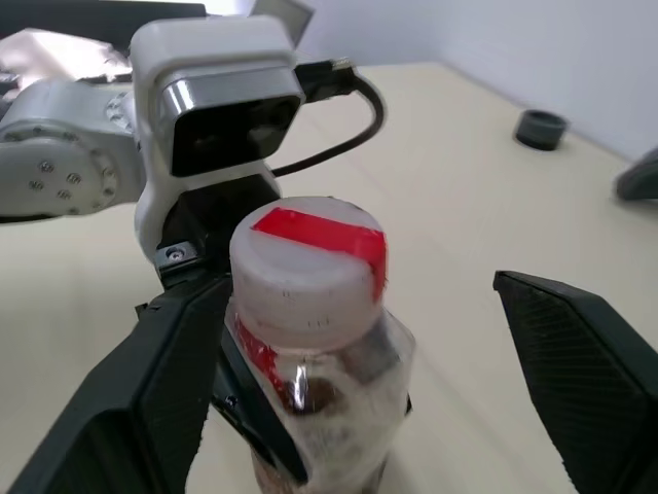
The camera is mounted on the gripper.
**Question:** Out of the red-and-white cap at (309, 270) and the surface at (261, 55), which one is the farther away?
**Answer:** surface at (261, 55)

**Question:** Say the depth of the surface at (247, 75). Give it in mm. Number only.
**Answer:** 121

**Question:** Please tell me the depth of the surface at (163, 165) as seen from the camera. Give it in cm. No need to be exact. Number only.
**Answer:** 15

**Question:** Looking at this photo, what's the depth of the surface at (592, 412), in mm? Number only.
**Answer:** 67

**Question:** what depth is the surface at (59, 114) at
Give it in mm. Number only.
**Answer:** 177

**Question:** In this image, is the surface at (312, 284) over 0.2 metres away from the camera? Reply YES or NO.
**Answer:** NO

